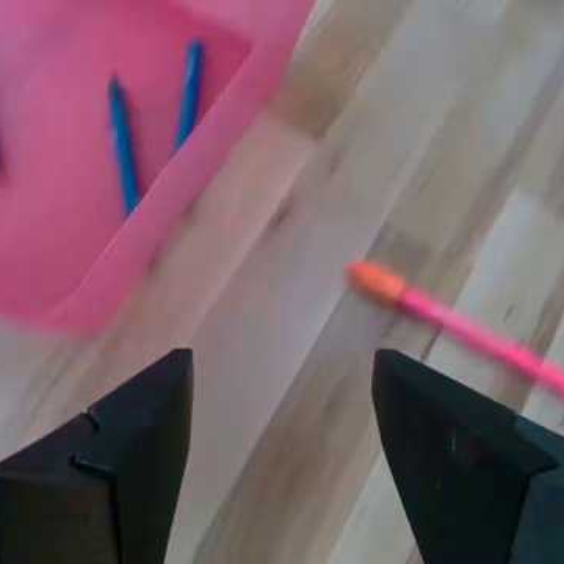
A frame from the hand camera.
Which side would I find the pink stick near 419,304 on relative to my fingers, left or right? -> right
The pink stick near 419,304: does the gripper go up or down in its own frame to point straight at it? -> down
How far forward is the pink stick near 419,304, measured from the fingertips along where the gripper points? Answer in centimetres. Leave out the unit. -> 10.4
